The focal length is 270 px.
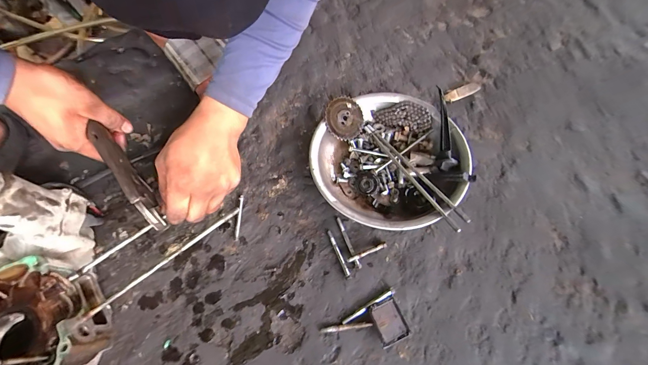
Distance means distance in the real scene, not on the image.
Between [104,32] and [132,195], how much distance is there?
0.807m

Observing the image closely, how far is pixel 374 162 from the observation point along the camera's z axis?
399 mm

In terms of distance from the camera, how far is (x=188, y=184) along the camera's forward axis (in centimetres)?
28.8

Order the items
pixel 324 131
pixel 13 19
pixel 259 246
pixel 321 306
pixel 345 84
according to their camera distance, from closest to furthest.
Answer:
pixel 321 306 → pixel 259 246 → pixel 324 131 → pixel 345 84 → pixel 13 19

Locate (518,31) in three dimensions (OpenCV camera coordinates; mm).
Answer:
(362, -281, 512)

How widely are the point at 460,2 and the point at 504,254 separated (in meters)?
0.534

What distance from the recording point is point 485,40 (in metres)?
0.513

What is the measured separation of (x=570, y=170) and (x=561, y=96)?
0.132 meters

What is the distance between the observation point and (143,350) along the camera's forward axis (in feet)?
0.995

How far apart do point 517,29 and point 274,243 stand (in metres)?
0.588

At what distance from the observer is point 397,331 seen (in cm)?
30.4

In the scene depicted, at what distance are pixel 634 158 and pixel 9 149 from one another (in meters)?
0.881

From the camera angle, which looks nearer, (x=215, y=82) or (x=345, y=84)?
(x=215, y=82)

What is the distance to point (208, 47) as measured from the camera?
16.80 inches

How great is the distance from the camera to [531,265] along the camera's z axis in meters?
0.334

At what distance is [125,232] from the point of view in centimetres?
36.7

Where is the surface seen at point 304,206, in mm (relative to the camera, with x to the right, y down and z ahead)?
(-27, 33, 382)

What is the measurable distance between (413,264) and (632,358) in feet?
0.776

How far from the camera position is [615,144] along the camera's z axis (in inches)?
15.92

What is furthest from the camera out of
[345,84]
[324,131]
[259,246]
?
[345,84]

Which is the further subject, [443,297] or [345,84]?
[345,84]

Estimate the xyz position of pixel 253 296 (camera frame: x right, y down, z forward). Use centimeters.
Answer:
(-8.4, 13.5, 32.4)

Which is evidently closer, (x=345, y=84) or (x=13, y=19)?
(x=345, y=84)
